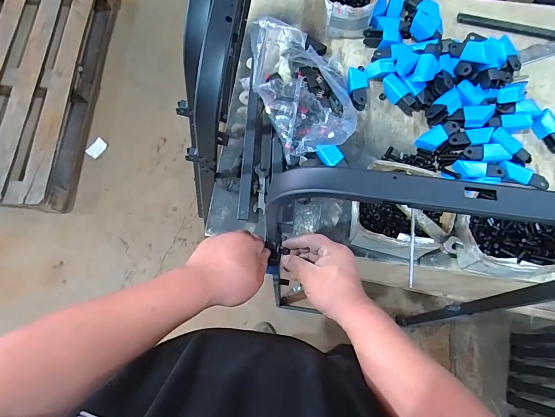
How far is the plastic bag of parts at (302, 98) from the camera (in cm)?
65.2
